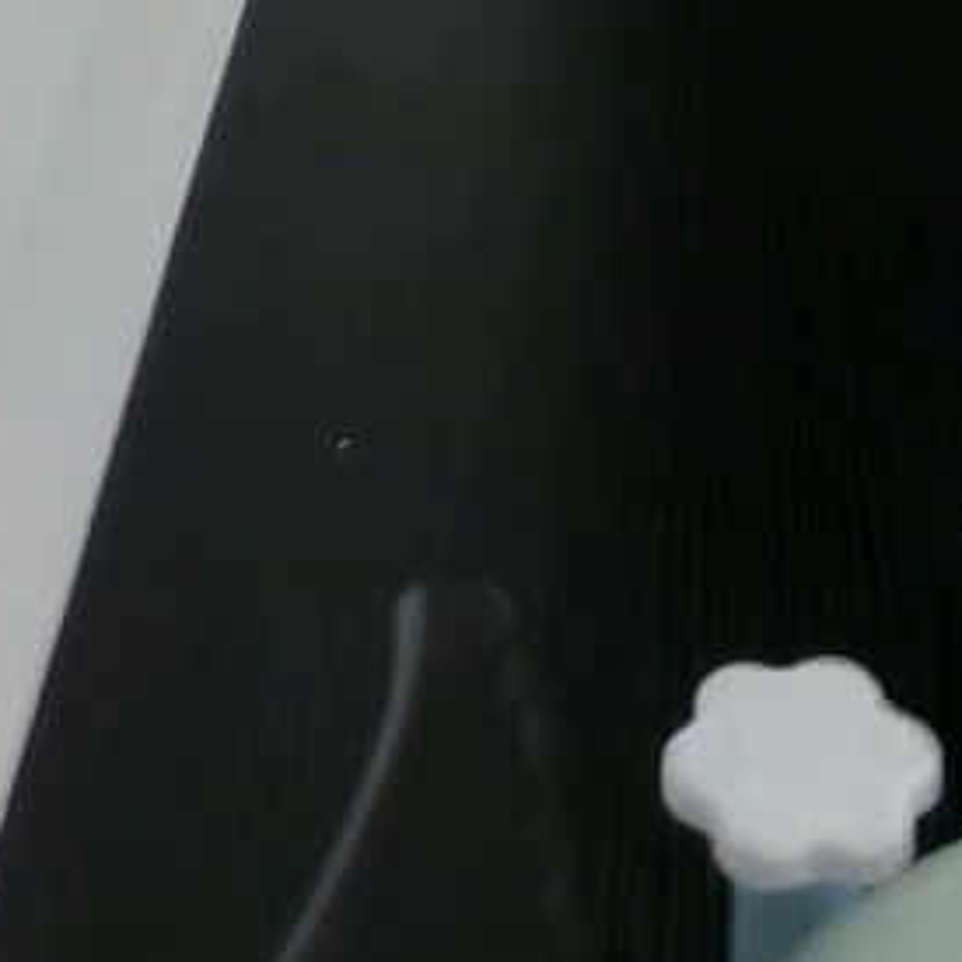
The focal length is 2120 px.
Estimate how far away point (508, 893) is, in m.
0.084
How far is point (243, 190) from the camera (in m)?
0.599
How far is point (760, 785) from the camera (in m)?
0.254
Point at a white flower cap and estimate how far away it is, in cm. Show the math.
Pixel: (806, 781)
Edges: (662, 778), (938, 767)
Size in the image = √((938 - 662)² + (778 - 767)²) = 276 px
True size ≈ 3.2 cm
Distance = focal length · true size / size in the image = 2120 · 3.2 / 276 = 24.6 cm
